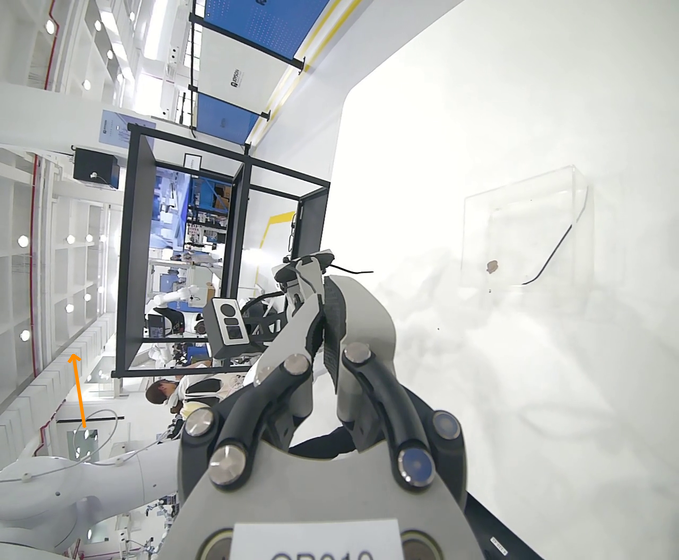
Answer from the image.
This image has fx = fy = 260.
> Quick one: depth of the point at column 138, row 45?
3.995m
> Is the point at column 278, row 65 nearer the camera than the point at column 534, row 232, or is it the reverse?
the point at column 534, row 232
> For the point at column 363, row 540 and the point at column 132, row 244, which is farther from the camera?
the point at column 132, row 244
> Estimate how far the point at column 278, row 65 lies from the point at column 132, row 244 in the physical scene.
3.382m
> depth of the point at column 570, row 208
0.210m
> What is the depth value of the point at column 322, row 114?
2.347m
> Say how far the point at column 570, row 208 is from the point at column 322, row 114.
2.599m
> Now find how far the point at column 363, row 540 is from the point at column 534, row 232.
0.280m
